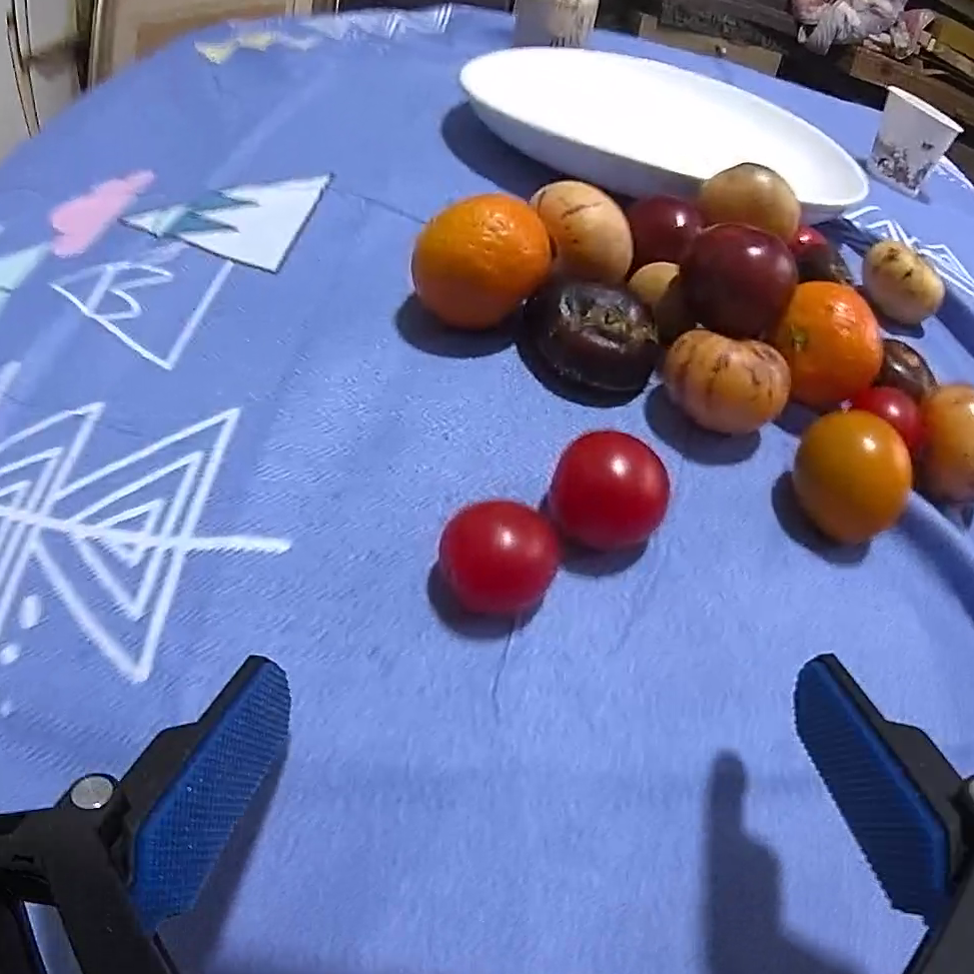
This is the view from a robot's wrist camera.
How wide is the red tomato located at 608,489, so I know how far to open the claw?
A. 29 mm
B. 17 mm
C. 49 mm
A

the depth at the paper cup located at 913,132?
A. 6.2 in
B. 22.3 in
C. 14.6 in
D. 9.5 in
C

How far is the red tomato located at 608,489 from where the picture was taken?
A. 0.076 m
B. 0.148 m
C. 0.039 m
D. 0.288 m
B

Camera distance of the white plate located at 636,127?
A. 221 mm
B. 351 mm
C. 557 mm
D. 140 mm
B

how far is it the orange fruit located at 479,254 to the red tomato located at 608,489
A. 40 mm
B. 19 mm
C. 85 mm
C

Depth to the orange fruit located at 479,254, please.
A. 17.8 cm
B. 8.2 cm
A

